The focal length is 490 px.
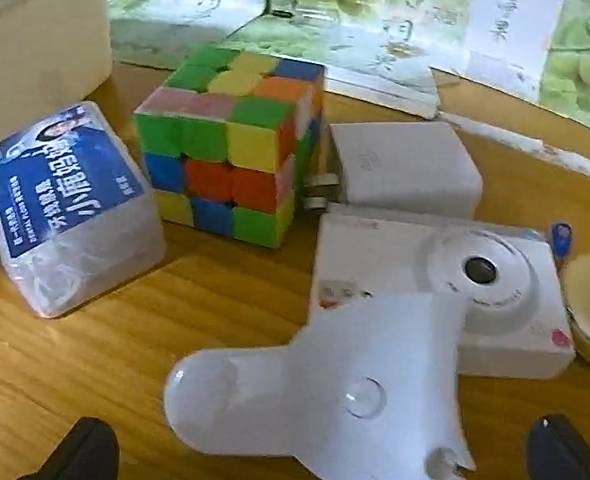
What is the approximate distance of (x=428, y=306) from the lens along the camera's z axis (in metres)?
0.123

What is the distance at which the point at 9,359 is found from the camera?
154 millimetres

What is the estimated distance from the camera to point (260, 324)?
168 millimetres

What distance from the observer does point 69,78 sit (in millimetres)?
245

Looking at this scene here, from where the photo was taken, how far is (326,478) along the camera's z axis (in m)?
0.121

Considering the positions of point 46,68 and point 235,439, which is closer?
point 235,439

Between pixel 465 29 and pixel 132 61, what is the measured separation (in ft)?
0.734

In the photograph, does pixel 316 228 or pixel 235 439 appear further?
pixel 316 228

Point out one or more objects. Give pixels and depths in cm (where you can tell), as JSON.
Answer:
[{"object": "blue-labelled clear box", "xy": [70, 201]}, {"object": "white charger", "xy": [405, 169], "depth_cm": 18.7}, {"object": "colour cube", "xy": [238, 145], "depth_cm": 15.9}]

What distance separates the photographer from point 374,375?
12.1cm

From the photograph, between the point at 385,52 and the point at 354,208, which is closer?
the point at 354,208

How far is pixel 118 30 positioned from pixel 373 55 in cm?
19.4

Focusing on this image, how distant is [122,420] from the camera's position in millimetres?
142

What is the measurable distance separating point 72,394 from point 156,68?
21.8 centimetres

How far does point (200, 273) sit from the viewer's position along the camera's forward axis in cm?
18.3

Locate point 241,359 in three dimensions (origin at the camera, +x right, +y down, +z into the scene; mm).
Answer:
(-15, 33, 132)

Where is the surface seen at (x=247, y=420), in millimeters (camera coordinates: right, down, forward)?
(-13, 48, 127)

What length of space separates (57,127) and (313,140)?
11.1 cm
